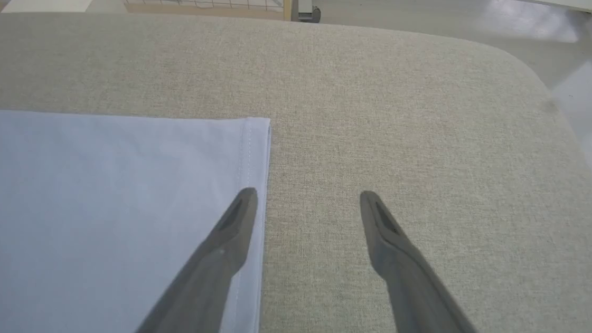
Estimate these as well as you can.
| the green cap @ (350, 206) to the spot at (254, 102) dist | not in this picture |
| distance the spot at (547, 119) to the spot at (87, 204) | 15.6 inches |
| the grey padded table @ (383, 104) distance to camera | 9.0 inches |
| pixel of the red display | red display not found |
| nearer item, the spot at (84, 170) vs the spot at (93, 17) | the spot at (84, 170) |
